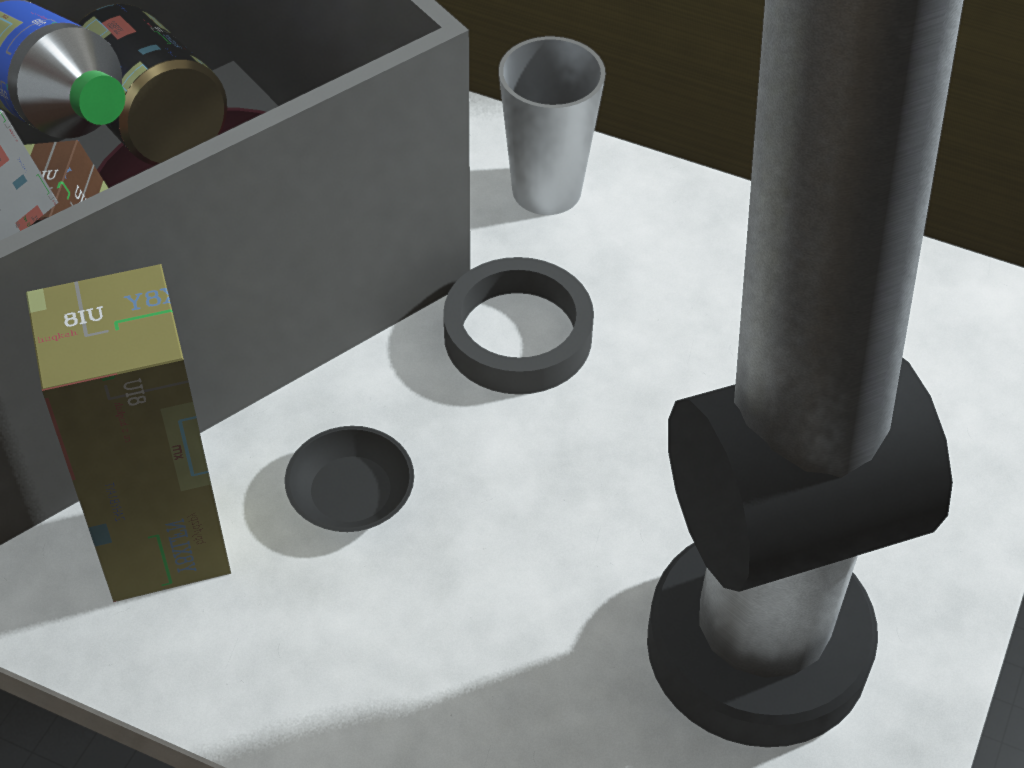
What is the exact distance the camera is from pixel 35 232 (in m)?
0.863

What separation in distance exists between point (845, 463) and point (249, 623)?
1.258 feet

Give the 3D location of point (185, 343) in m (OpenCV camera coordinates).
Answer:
(-0.195, -0.024, 0.990)

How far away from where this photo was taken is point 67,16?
114.7 cm

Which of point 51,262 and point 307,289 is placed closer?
point 51,262

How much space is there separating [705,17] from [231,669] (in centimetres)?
79.8

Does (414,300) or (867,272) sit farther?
(414,300)

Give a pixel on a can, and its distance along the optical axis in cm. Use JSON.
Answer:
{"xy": [158, 86], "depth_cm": 104.8}

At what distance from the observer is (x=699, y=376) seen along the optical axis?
109.2 centimetres

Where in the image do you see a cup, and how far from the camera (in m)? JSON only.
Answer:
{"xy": [549, 130], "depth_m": 1.105}

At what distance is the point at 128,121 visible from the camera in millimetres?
1049

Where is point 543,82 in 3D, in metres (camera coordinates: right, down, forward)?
(0.022, -0.210, 1.154)

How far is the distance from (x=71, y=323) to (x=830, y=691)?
451 millimetres

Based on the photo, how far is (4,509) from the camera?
0.984 metres

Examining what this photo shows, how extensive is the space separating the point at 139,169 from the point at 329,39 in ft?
0.551

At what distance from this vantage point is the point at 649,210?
1.185 m

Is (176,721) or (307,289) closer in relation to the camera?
(176,721)

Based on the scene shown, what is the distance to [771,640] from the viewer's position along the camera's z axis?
88.5cm

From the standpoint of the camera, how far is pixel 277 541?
3.307 feet
